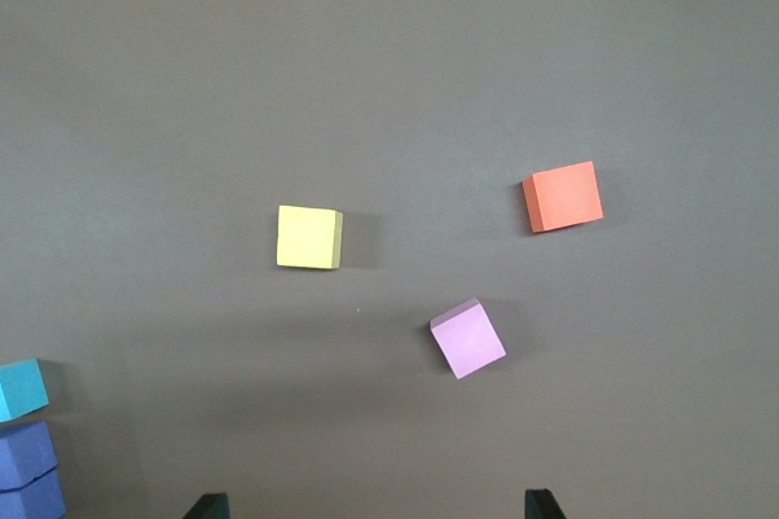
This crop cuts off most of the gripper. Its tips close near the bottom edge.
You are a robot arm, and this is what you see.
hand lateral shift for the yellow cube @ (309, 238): Left: 9.2 cm.
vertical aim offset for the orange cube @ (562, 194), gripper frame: Up: 13.8 cm.
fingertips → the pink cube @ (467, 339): 37.5 cm.
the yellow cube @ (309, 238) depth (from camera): 52.2 cm.
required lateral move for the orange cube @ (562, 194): Right.
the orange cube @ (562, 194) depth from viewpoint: 50.6 cm.
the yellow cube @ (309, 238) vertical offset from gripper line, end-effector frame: Up: 9.4 cm.
